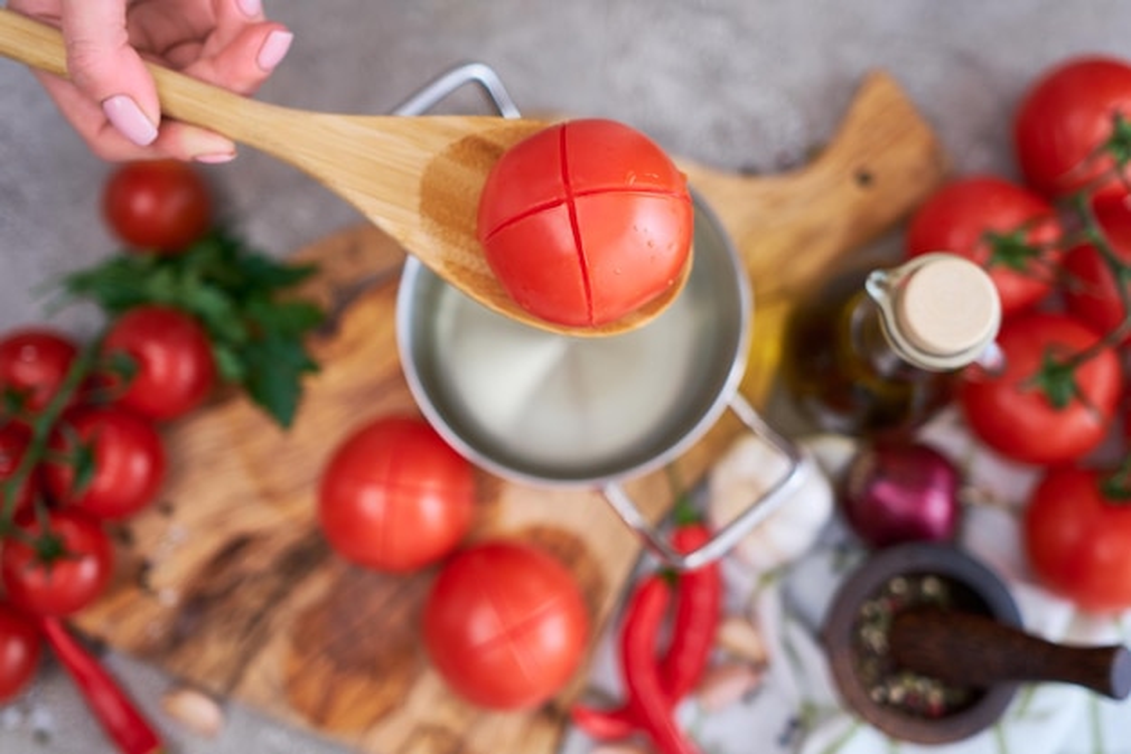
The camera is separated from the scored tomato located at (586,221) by 0.512 m.
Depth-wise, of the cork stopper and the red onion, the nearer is the cork stopper.
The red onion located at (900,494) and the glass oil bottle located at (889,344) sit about 0.105 m from each other.
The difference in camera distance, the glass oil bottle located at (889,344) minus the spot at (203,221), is -0.134 m.
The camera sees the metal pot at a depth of 0.644 m.
